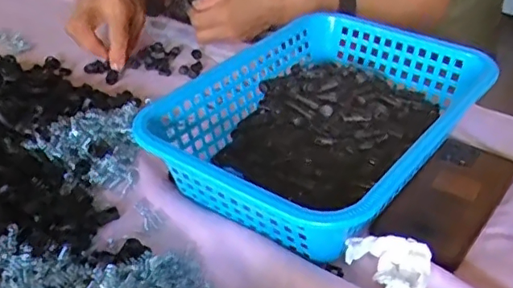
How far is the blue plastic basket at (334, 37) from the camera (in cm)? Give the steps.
Edge pixels: (133, 137), (497, 66)
Physical size ≈ 34.3 cm
Apparent size = √((497 − 133)² + (137 − 66)²) = 371 px
Focal length ≈ 560 px
Depth = focal length × physical size ÷ apparent size = 560 × 34.3 ÷ 371 = 51.8 cm
